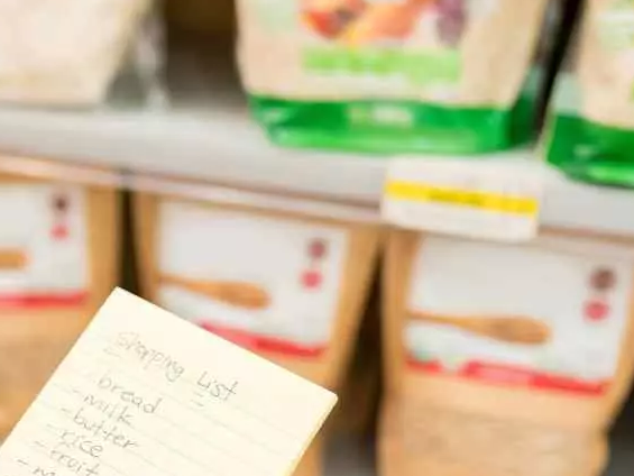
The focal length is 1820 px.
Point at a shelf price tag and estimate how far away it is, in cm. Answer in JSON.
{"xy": [465, 197], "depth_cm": 112.0}
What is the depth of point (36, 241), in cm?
131.2
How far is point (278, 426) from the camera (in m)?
0.874
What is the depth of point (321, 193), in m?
1.171
